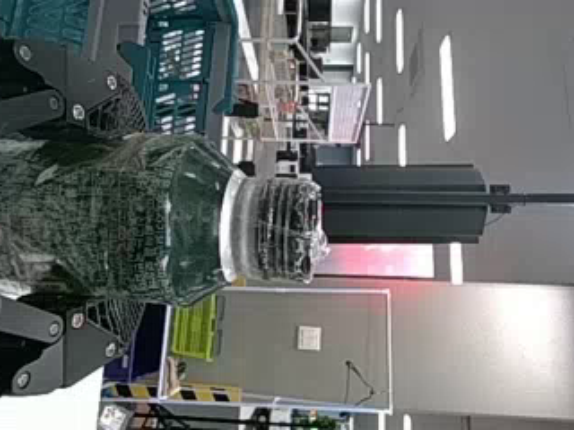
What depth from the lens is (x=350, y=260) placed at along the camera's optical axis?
7.540 feet

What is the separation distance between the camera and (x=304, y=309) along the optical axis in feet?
7.26

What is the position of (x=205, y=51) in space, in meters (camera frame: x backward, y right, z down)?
(-0.652, -0.137, -0.276)

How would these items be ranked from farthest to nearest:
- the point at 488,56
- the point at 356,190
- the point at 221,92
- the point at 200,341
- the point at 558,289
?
the point at 488,56
the point at 558,289
the point at 200,341
the point at 356,190
the point at 221,92

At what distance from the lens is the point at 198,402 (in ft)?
6.84

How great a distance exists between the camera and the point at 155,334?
2.01 m

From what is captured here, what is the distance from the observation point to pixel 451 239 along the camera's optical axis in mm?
1621

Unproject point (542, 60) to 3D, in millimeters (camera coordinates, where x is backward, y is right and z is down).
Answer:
(-2651, 1761, -1070)

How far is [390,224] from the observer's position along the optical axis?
1.60m

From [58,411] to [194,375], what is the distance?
1684 mm

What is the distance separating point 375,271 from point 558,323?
999 millimetres

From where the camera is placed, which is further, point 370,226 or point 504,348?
point 504,348

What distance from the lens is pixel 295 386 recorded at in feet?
6.95

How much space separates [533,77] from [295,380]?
263.3 centimetres

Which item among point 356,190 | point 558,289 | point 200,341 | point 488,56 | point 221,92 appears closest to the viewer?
point 221,92

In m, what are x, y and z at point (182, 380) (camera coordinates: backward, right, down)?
(-2.190, -0.591, 0.935)

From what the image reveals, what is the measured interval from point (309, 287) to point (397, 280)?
50.0 cm

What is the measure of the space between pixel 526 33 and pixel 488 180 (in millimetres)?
1163

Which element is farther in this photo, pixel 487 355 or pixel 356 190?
pixel 487 355

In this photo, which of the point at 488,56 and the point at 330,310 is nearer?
the point at 330,310

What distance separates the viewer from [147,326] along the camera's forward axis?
2.01 metres

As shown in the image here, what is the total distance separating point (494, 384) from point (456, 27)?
381.6 cm

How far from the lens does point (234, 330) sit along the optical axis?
2.23 m
